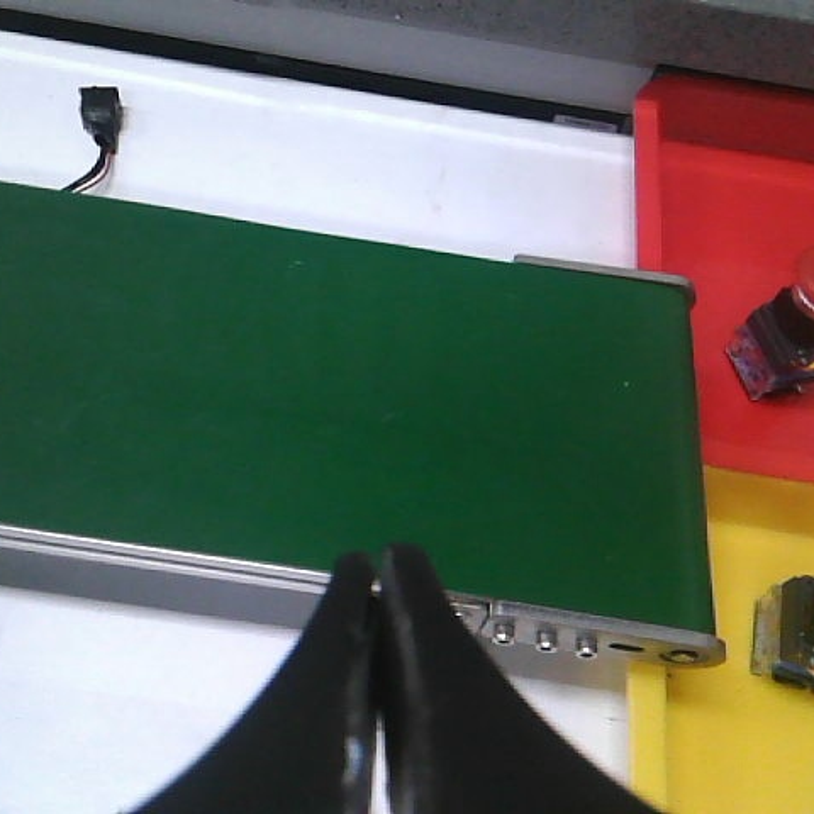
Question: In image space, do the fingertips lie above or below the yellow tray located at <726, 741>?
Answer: above

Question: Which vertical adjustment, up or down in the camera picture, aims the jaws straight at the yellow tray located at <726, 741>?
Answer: down

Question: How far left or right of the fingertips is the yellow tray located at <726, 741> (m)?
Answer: right 0.132 m

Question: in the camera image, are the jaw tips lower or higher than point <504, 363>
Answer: lower

